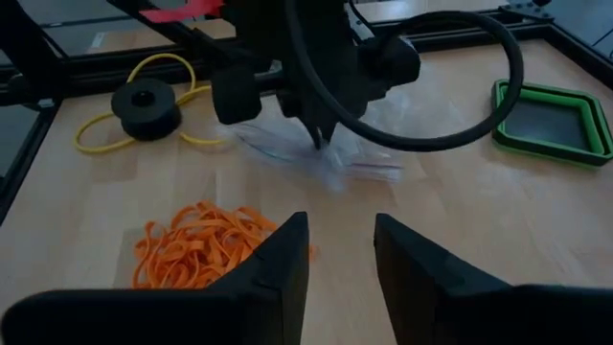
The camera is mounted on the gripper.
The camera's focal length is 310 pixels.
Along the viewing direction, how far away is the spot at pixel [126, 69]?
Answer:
I'd say 42.9 cm.
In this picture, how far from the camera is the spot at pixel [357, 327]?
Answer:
Looks like 23.3 cm.
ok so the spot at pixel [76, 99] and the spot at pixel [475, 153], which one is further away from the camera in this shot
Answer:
That's the spot at pixel [76, 99].
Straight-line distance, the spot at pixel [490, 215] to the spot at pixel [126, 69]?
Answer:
They're about 48.2 cm apart.
